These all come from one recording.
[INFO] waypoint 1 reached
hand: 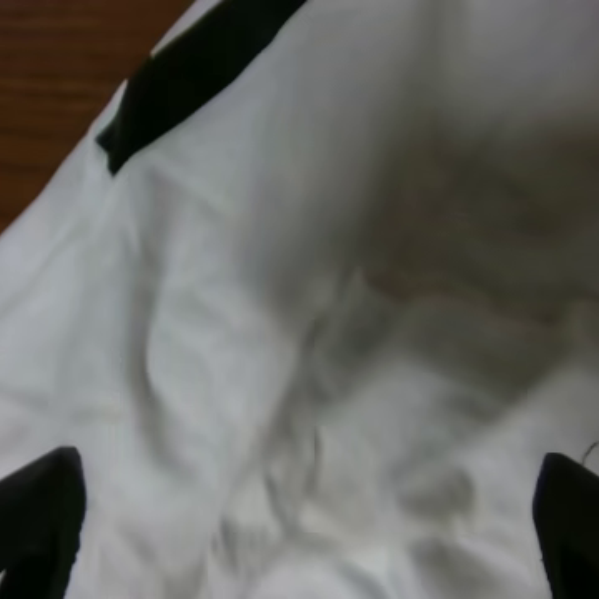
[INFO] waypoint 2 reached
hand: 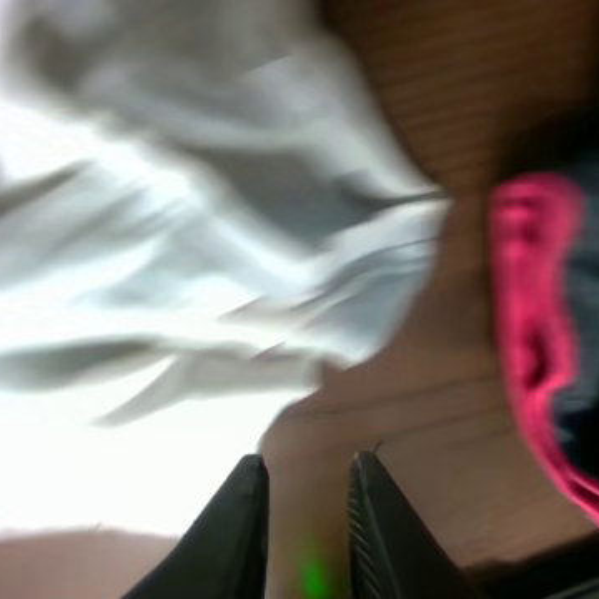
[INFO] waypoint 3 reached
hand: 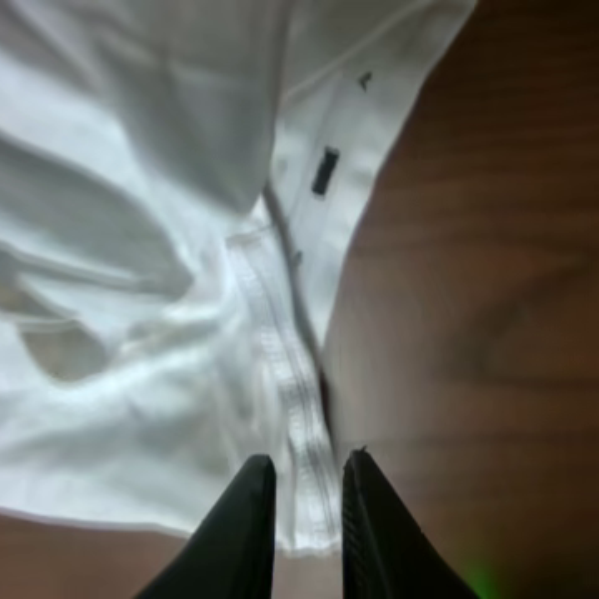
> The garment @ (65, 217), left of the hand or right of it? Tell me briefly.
Should be left.
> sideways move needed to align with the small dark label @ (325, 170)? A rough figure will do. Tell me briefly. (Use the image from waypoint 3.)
Should be 4 millimetres right.
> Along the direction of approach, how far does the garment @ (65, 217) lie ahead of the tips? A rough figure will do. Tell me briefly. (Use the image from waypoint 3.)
About 85 millimetres along the axis.
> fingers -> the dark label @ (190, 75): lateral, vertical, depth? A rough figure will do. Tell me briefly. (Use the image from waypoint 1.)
To get to the dark label @ (190, 75): 37 millimetres left, 64 millimetres up and 106 millimetres forward.
